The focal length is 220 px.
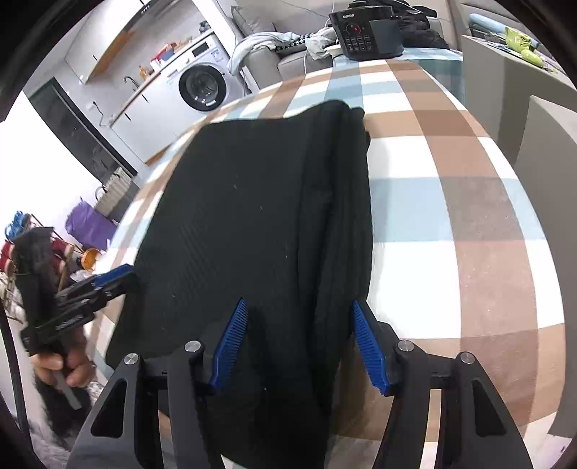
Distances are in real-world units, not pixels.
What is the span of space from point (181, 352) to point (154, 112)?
2727mm

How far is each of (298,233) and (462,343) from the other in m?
0.119

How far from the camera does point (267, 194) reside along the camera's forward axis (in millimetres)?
168

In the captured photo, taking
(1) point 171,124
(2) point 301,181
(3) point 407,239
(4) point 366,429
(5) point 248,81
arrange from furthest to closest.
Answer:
(1) point 171,124
(5) point 248,81
(2) point 301,181
(3) point 407,239
(4) point 366,429

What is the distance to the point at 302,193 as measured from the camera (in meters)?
0.149

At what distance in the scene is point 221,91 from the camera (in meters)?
1.463

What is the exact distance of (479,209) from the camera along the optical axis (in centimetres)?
11.8

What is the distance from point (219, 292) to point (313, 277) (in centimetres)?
6.8

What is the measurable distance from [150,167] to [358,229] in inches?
130.28

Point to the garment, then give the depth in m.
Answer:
[245, 217], 0.166 m

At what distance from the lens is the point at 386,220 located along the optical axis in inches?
5.60

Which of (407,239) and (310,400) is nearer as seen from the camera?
(310,400)

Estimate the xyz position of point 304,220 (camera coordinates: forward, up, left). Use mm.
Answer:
(138, 17, -5)

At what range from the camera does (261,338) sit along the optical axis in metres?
0.113

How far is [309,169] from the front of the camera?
0.152 m

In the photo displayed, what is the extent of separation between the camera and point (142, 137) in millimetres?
2037

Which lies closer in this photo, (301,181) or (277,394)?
(277,394)

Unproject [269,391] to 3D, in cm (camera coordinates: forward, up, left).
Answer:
(9.9, -7.6, 1.4)
